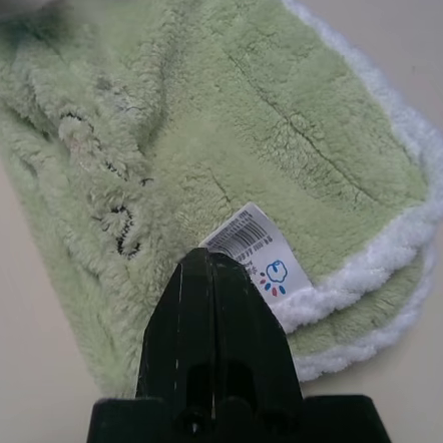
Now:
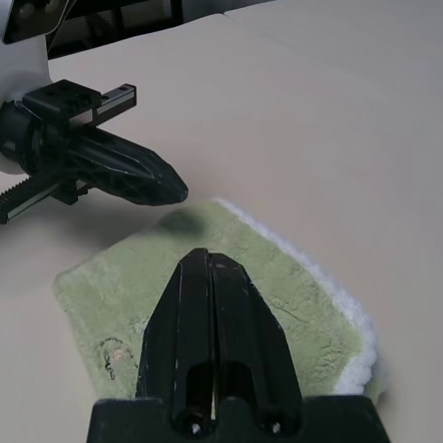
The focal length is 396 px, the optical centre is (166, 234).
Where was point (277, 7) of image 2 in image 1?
out of view
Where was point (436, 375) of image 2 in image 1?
out of view
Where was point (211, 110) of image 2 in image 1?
out of view
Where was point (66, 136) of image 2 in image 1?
out of view
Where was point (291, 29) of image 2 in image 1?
out of view
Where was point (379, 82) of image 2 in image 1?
out of view
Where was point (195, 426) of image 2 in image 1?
on the gripper
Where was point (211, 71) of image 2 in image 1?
out of view
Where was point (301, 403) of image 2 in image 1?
on the gripper
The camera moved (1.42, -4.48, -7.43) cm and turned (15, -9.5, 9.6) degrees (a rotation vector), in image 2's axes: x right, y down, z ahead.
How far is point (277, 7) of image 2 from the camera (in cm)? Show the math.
Same point in image 1: out of view, so can't triangulate
Estimated depth ≈ 72.2 cm
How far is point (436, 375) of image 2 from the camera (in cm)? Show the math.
Same point in image 1: out of view, so can't triangulate
Estimated depth ≈ 21.9 cm
